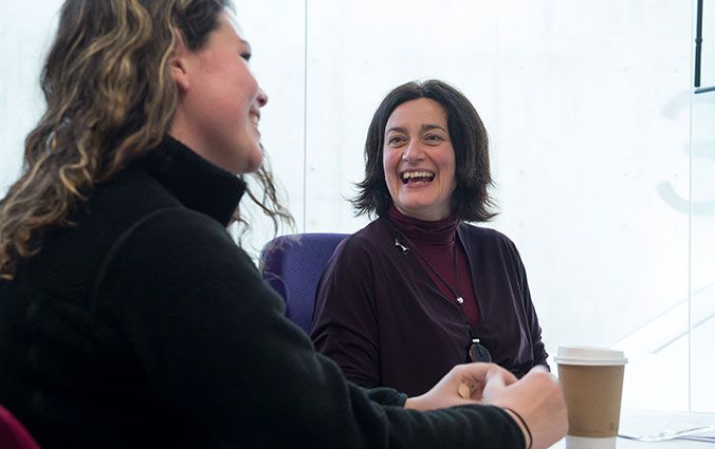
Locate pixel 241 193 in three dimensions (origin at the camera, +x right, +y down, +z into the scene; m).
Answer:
(-0.14, -0.04, 1.06)

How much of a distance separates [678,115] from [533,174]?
699mm

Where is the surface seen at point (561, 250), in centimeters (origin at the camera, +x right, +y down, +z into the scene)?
(85, 11, 379)

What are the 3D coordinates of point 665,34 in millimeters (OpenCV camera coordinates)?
(1306, -807, 3860)

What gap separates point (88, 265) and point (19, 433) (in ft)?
0.80

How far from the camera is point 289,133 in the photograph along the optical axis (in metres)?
3.41

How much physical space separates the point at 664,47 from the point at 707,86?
0.37 m

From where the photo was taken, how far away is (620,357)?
121cm

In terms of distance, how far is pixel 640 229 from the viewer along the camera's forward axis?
3874 millimetres

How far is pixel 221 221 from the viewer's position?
3.51ft

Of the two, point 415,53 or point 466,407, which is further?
point 415,53

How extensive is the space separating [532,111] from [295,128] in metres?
1.02

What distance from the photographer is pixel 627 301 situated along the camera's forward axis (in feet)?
12.7

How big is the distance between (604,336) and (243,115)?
3.03m

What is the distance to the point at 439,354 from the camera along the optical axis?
2.00 metres

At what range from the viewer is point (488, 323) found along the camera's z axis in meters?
2.10

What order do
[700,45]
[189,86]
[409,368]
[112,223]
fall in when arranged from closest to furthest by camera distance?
[112,223] < [189,86] < [409,368] < [700,45]

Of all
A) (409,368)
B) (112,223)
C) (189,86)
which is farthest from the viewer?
(409,368)

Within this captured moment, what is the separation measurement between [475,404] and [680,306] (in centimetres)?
309

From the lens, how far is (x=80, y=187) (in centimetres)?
95

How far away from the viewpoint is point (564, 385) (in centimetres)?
122

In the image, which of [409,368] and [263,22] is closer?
[409,368]

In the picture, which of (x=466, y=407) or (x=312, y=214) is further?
(x=312, y=214)
